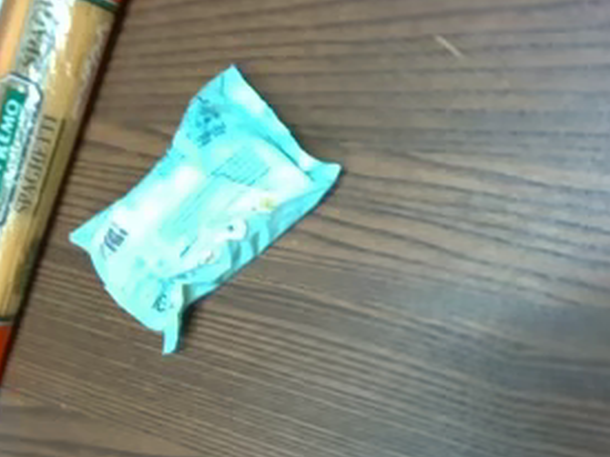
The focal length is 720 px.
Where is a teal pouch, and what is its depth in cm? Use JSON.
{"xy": [236, 183], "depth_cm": 32.7}
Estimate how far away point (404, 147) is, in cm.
31.9
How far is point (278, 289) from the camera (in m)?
0.349
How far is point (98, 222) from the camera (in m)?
0.364
